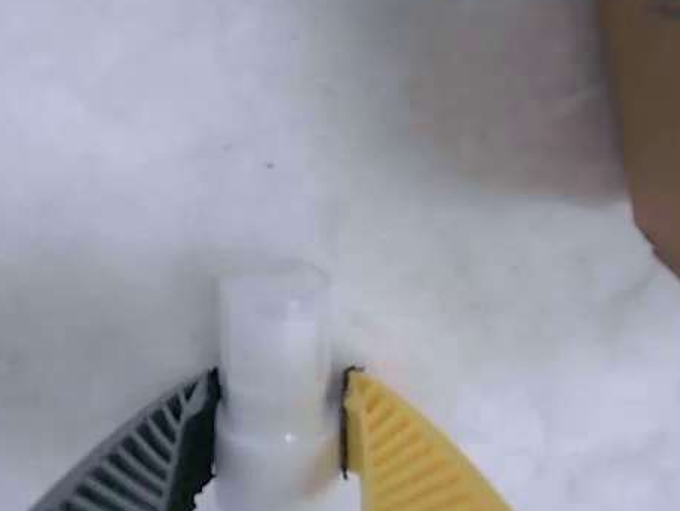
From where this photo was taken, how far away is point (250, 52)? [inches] Around 3.9 inches
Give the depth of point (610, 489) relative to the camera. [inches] Around 5.6 inches
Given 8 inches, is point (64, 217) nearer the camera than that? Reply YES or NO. YES
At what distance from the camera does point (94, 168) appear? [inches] Around 4.1 inches
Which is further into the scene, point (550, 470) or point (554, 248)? Point (550, 470)
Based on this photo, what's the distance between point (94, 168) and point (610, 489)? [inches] Around 4.7 inches
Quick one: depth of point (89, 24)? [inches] Around 3.8 inches
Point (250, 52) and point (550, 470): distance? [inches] Around 3.9 inches
